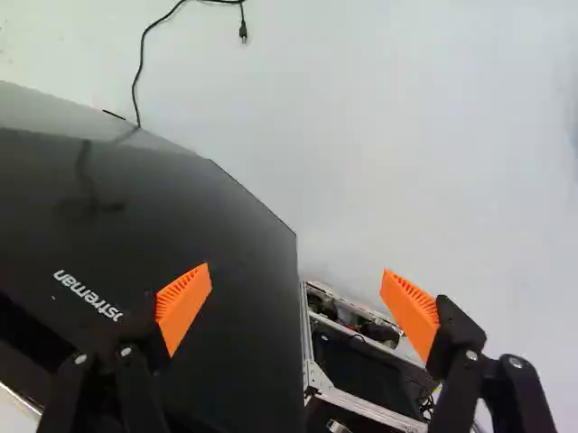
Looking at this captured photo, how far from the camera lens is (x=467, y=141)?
87.6 centimetres

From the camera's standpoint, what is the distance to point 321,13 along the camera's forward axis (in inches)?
29.93

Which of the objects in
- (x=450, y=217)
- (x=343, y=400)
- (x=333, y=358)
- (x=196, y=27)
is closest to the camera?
(x=343, y=400)

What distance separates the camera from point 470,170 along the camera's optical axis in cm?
90.4

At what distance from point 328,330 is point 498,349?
3.461 feet

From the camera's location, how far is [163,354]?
0.386ft

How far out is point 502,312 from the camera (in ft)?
3.375

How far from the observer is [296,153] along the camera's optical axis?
2.868 ft

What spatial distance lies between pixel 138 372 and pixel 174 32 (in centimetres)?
108.6

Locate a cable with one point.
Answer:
(134, 87)

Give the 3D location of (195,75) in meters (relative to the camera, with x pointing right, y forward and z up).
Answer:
(-0.384, 0.801, 0.566)

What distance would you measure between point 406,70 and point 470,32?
0.272m

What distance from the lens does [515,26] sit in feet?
2.530

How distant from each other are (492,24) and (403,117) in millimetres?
467

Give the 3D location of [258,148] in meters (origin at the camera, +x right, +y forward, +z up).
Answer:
(-0.158, 0.867, 0.312)

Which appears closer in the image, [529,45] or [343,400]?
[343,400]

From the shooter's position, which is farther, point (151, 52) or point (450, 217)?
point (450, 217)

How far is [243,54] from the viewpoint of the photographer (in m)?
0.788
